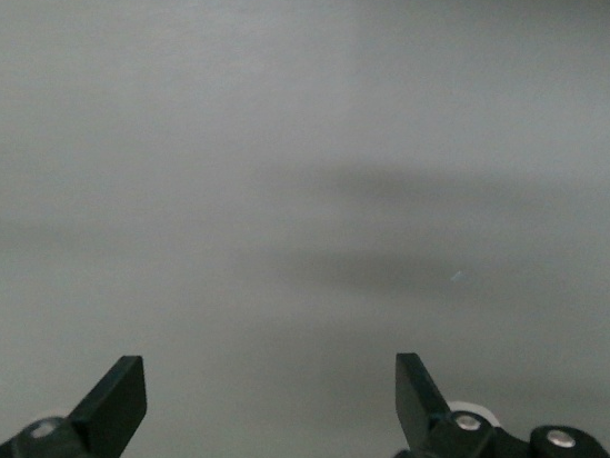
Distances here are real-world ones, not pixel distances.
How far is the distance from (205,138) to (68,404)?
36.8 cm

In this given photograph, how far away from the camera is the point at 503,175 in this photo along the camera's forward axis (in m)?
0.422

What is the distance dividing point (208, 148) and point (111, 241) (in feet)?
0.482

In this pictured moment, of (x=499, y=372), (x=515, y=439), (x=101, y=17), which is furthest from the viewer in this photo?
(x=499, y=372)

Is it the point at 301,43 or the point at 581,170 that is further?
the point at 581,170

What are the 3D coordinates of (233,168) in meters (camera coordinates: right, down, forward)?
(-0.070, -0.060, 0.424)

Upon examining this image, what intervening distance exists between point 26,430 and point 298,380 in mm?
418

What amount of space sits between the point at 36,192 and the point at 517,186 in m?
0.487

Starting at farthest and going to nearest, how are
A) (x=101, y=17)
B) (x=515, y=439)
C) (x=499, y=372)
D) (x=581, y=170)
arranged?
(x=499, y=372), (x=581, y=170), (x=101, y=17), (x=515, y=439)

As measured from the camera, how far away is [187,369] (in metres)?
0.497

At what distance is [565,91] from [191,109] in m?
0.350

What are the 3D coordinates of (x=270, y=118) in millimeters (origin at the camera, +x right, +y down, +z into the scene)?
(-33, -106, 409)

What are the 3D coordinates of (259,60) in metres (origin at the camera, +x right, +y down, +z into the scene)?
(-0.042, -0.155, 0.393)

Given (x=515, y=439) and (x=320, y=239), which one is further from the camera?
(x=320, y=239)

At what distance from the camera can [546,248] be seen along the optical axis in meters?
0.444

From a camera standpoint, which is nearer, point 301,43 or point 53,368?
point 301,43

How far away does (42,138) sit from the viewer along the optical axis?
418 millimetres

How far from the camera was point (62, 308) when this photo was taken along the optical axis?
0.477m

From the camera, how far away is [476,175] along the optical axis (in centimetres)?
42.2

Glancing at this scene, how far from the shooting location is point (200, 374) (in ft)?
1.638

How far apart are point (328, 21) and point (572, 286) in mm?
368

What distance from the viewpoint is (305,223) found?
1.446ft

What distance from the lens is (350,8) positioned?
1.238 feet
